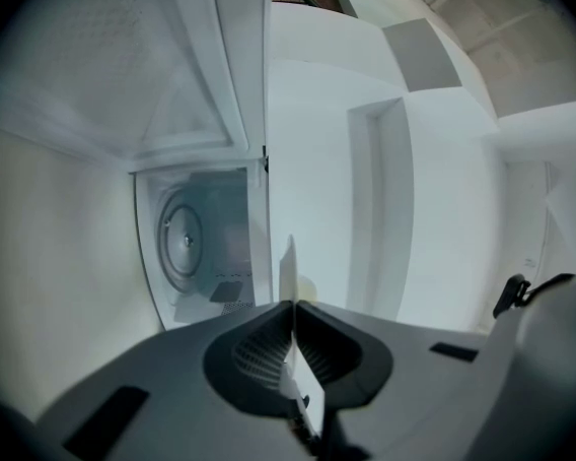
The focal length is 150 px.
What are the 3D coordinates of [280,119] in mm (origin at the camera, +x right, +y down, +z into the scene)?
(-31, -393, 469)

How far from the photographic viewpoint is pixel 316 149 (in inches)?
19.80

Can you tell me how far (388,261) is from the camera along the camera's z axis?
1.797 ft

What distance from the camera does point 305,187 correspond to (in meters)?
0.520

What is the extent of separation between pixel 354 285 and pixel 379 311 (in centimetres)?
18.7

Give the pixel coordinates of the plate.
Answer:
[287, 272]

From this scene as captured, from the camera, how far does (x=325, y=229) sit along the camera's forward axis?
0.553 meters

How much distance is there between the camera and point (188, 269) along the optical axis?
0.331 meters

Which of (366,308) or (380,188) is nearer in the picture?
(380,188)

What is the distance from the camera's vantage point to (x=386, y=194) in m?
0.540

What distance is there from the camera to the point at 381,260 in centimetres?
59.2

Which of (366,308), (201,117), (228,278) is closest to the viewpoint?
(201,117)

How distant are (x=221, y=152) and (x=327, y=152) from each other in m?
0.440

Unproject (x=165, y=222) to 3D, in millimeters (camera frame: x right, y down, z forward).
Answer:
(-241, -13, 259)

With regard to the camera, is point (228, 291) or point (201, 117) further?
point (228, 291)

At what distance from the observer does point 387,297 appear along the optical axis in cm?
54.5

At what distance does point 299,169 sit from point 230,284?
433 mm

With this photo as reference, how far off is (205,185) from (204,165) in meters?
0.244
